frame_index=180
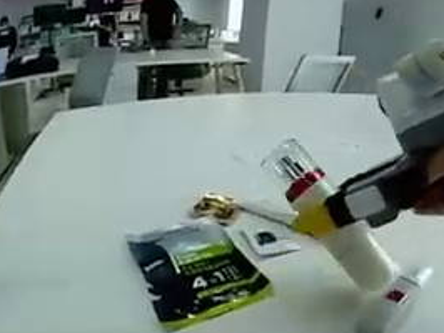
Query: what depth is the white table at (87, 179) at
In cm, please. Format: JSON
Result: {"estimate_cm": 58.8}
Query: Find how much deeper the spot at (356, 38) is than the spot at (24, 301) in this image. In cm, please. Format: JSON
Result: {"estimate_cm": 327.3}
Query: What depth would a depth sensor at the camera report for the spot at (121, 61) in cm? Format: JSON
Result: {"estimate_cm": 251.0}
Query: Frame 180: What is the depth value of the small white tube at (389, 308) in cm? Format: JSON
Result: {"estimate_cm": 25.9}
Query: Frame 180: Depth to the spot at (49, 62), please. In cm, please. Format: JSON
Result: {"estimate_cm": 226.5}
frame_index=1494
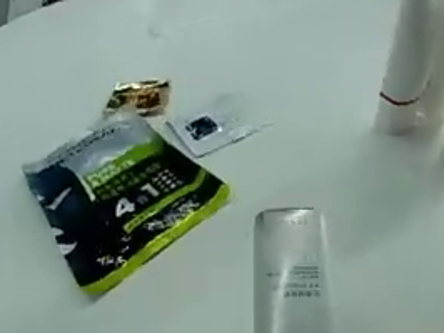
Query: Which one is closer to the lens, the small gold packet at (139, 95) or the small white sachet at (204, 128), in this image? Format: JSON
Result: {"estimate": "small white sachet"}
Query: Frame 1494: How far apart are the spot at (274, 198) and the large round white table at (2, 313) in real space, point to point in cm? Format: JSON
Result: {"estimate_cm": 20.4}
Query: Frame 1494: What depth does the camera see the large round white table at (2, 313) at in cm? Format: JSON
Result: {"estimate_cm": 18.5}
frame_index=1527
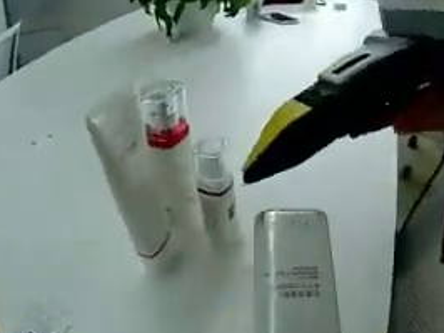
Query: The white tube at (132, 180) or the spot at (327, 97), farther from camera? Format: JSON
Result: {"estimate": "white tube at (132, 180)"}
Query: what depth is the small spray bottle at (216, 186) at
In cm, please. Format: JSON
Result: {"estimate_cm": 31.0}
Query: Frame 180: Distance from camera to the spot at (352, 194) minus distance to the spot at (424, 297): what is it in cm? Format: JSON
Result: {"estimate_cm": -4.3}
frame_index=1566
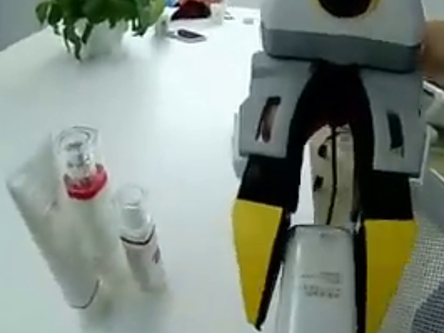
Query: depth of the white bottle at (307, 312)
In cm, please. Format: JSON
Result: {"estimate_cm": 10.7}
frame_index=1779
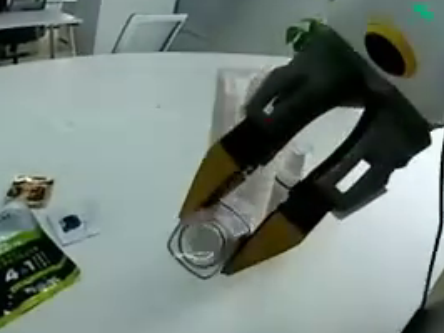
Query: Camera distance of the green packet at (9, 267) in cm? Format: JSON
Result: {"estimate_cm": 29.9}
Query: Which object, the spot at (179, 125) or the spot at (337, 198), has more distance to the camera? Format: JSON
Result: {"estimate": "spot at (179, 125)"}
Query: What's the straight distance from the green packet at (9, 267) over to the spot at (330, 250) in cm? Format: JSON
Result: {"estimate_cm": 36.6}
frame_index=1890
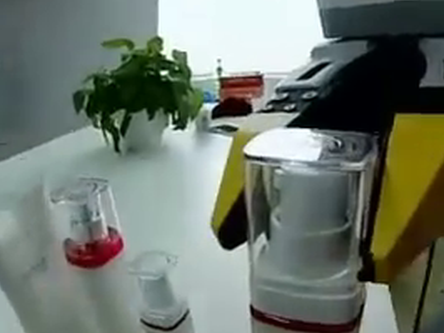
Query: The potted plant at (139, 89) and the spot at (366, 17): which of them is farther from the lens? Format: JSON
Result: {"estimate": "potted plant at (139, 89)"}
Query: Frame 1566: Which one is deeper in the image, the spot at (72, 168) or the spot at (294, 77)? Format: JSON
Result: {"estimate": "spot at (72, 168)"}
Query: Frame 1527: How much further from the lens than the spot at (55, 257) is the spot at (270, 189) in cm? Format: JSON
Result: {"estimate_cm": 5.7}
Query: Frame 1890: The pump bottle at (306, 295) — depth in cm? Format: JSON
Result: {"estimate_cm": 6.9}
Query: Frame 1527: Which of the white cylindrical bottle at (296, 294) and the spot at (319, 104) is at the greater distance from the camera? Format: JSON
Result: {"estimate": "spot at (319, 104)"}
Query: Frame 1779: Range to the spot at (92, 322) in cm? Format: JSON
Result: {"estimate_cm": 26.9}
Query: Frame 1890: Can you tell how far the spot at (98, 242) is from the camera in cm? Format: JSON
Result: {"estimate_cm": 22.1}
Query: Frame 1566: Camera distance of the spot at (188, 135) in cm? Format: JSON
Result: {"estimate_cm": 62.1}
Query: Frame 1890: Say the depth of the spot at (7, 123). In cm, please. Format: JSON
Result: {"estimate_cm": 292.1}
